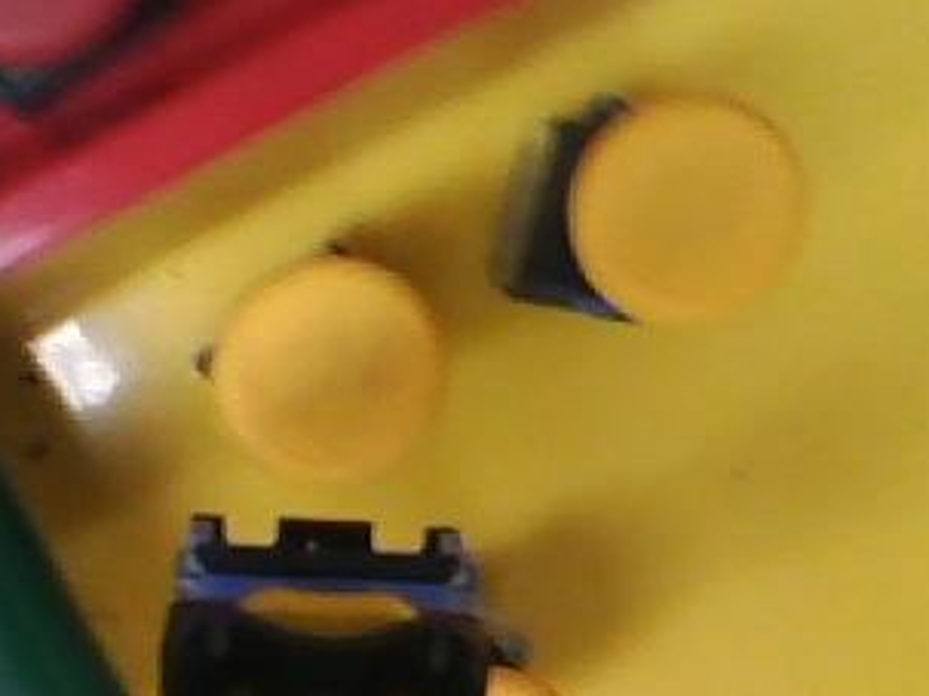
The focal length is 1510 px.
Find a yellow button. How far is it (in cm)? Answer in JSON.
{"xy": [685, 216], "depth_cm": 24.6}
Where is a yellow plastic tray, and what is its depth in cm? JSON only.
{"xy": [909, 559], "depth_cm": 33.1}
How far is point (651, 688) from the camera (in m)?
0.33
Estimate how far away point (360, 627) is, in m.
0.12
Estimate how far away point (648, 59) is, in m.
0.32
